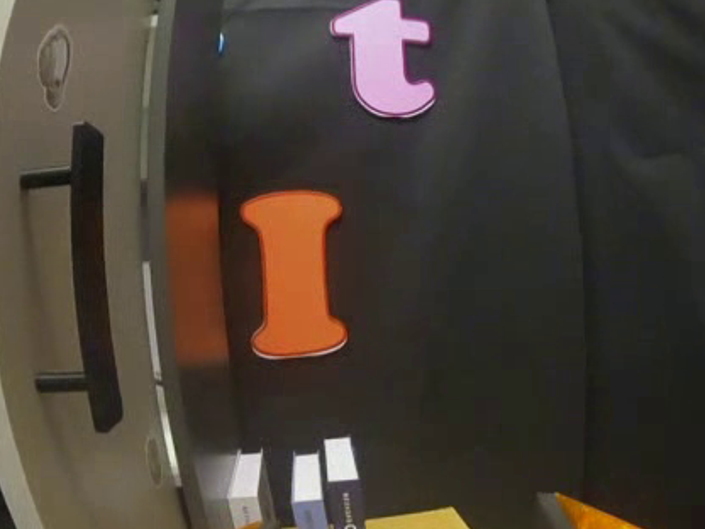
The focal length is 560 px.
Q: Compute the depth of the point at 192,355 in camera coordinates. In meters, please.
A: The camera is 0.51m from the point at 192,355.
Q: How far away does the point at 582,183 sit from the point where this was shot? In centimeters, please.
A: 103cm or so.
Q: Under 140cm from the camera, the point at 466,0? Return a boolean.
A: True
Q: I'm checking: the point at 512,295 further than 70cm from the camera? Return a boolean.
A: True
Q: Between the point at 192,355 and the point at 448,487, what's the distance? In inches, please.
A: The distance is about 28in.
